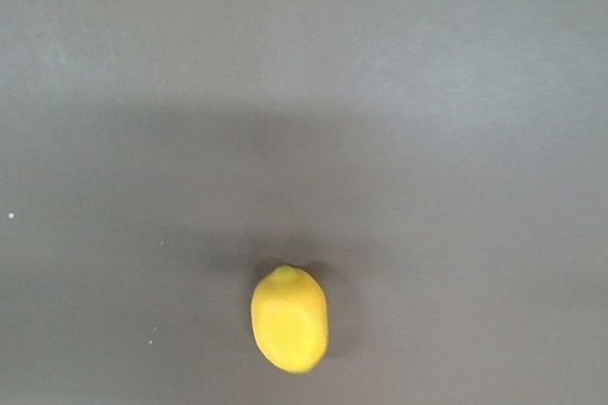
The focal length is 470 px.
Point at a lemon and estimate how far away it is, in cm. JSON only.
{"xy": [289, 313], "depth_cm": 35.9}
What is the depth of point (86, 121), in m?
0.37
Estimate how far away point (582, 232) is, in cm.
37.4
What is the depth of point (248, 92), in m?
0.36
